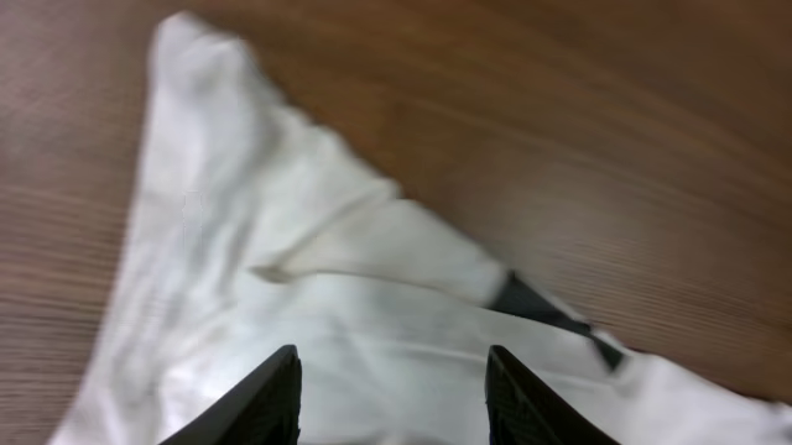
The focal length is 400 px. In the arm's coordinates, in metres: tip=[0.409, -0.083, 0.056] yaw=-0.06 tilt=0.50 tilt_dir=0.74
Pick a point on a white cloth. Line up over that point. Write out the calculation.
White cloth: pixel (281, 252)
Going straight down, the gripper lands at: (332, 290)
Offset right in the image: about -0.019 m
Offset up in the image: about 0.016 m
Image right, in the arm's axes = (cos(yaw), sin(yaw)) = (cos(-0.06), sin(-0.06)) = (0.998, -0.060)
Image up, in the arm's axes = (-sin(yaw), cos(yaw)) = (0.060, 0.998)
Move = offset right * image right + offset up * image up = -0.019 * (0.998, -0.060) + 0.016 * (0.060, 0.998) = (-0.018, 0.017) m
New position = tip + move = (0.409, -0.083) + (-0.018, 0.017) = (0.391, -0.066) m
Distance to move = sqrt((-0.018)^2 + 0.017^2) = 0.025 m
Already lined up (within 0.02 m)? 0.025 >= 0.02, so no
